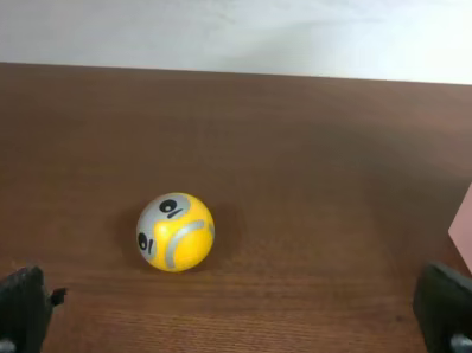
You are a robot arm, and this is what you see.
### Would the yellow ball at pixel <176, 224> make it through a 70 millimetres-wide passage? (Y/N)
Y

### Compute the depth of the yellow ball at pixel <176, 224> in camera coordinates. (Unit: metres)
0.274

